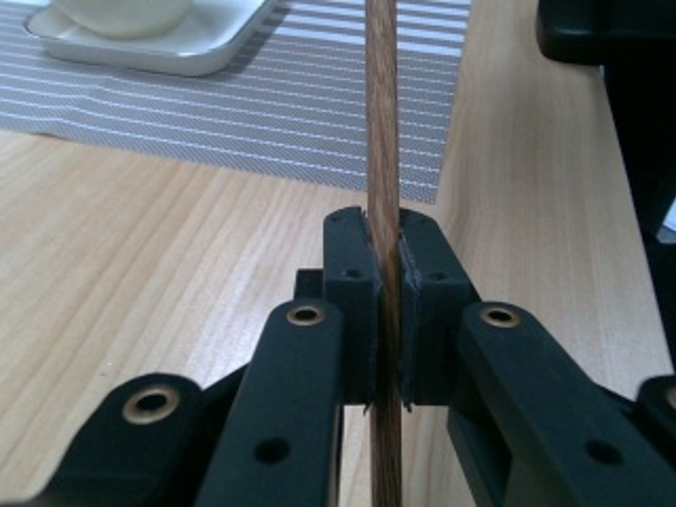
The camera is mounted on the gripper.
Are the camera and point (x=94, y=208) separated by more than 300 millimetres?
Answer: No.
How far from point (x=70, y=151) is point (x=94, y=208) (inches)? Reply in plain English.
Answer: From point (x=94, y=208) to point (x=70, y=151) it is 2.1 inches.
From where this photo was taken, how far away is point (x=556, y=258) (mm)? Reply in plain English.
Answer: The distance between the lens and point (x=556, y=258) is 202 millimetres.
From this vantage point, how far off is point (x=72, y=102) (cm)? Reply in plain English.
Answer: Measured from the camera, point (x=72, y=102) is 28.1 centimetres away.
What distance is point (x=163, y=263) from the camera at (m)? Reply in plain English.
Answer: The estimated depth of point (x=163, y=263) from the camera is 0.203 metres.
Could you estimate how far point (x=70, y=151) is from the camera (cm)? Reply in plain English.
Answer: Looking through the camera, point (x=70, y=151) is about 25.3 centimetres away.
